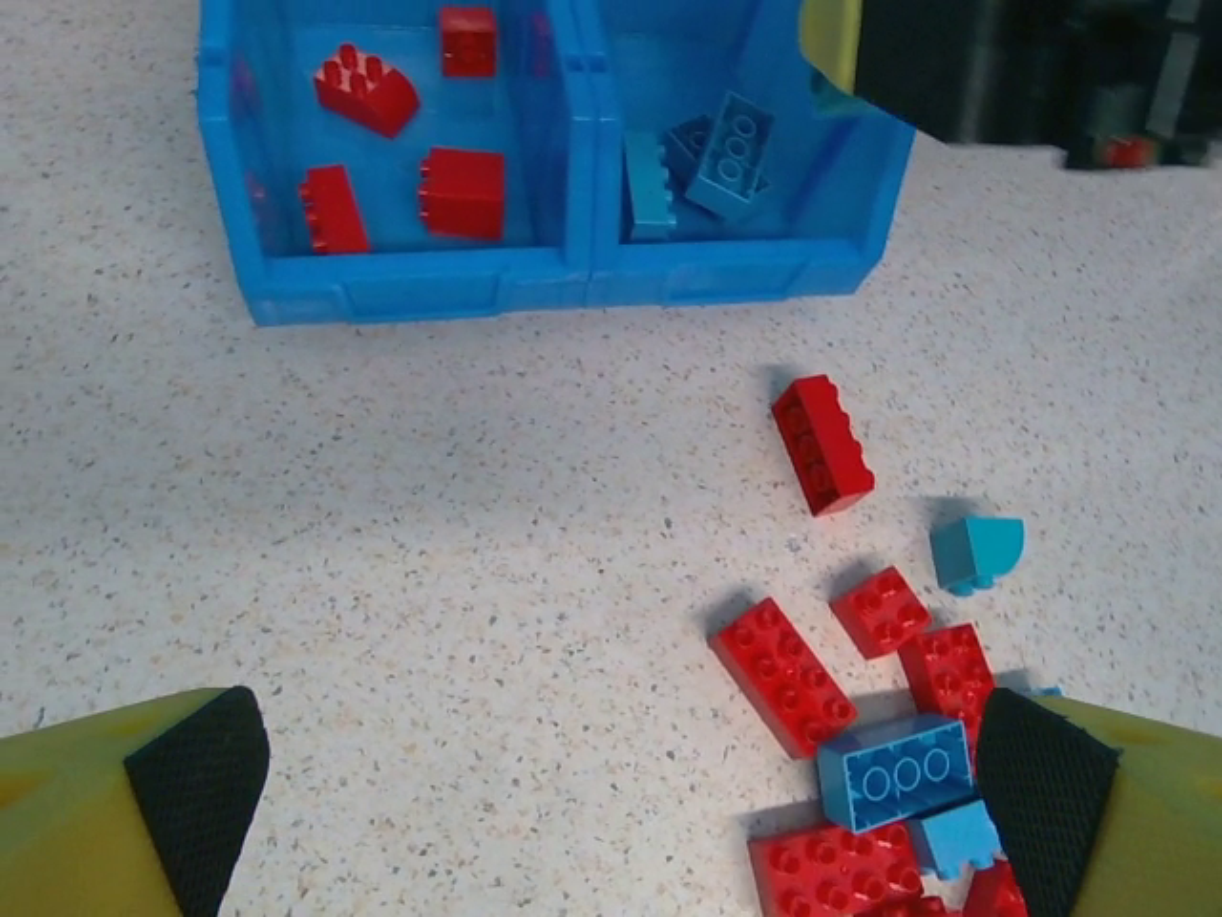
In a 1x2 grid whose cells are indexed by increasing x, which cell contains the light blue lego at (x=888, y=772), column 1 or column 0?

Column 1

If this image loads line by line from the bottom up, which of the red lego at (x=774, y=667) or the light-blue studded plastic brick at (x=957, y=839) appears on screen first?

The light-blue studded plastic brick

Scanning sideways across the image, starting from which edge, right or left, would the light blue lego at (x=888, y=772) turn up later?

Left

